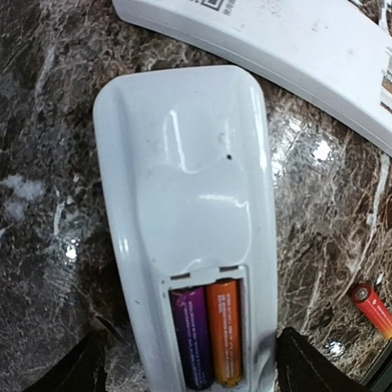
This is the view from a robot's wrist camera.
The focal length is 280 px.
find the forward offset of the orange-red battery @ [373, 309] from the fingertips along the gripper's pointing direction
Answer: 0.7cm.
how far do my fingers have to go to hit the orange battery @ [226, 335], each way
Answer: 1.0cm to the right, 1.8cm up and 0.9cm back.
how far left-right is the orange-red battery @ [373, 309] relative to the hand
(A) 8.1cm to the left (B) 8.1cm to the right
Answer: (B) 8.1cm to the right
Seen from my wrist camera, is the white remote control @ [185, 188] above or below my line, and how far?
(A) 6.1cm down (B) 6.1cm up
Answer: (B) 6.1cm up
